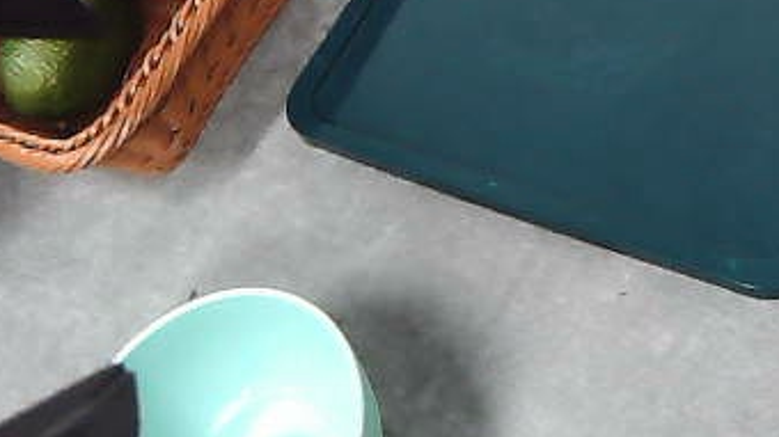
Which side of centre, left or right, is the only one the part of the dark tray near (x=667, y=90) is absent from? left
Sweeping your eyes across from the left edge, would the dark tray near (x=667, y=90) be seen before or after the midpoint? after
